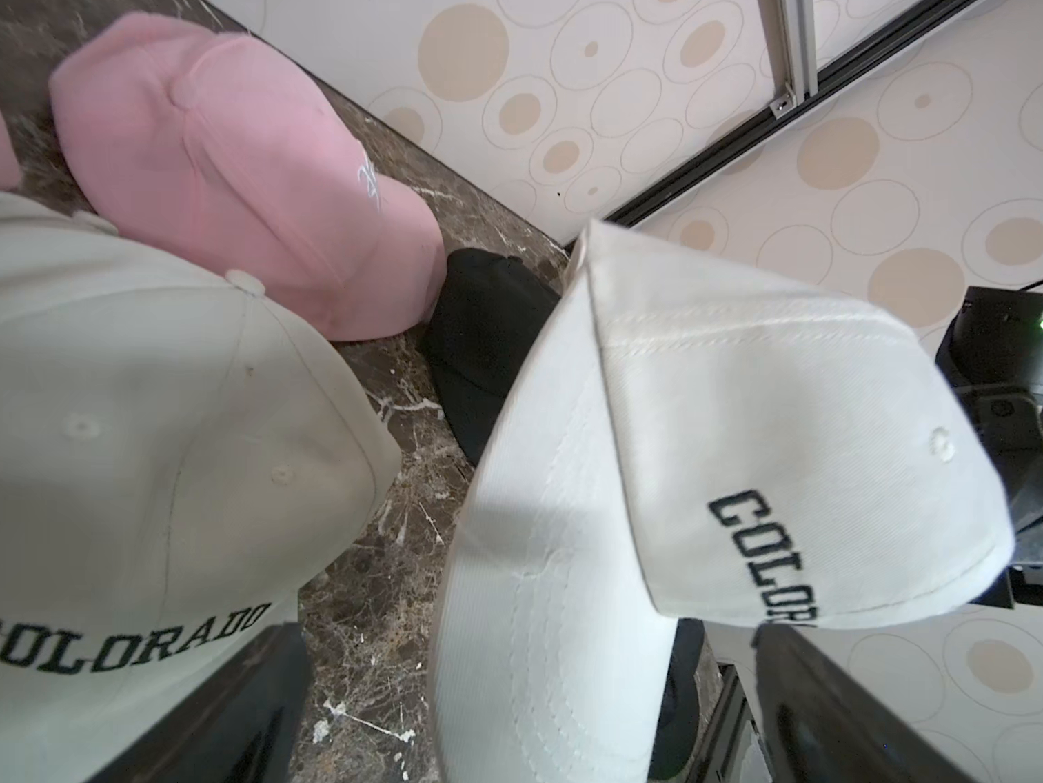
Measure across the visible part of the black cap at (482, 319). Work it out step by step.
Actual size ≈ 14.7 cm
Opposite edges: (441, 402), (513, 257)
Apparent size = √((513 − 441)² + (402 − 257)²) = 162 px
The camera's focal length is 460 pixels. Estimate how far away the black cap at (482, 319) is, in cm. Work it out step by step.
Depth = focal length × actual size ÷ apparent size = 460 × 14.7 ÷ 162 = 41.7 cm
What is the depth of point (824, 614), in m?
0.13
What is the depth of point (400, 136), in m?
0.54
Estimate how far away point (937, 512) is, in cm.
11.9
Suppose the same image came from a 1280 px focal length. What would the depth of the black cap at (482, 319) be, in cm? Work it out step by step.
Depth = focal length × actual size ÷ apparent size = 1280 × 14.7 ÷ 162 = 116.1 cm
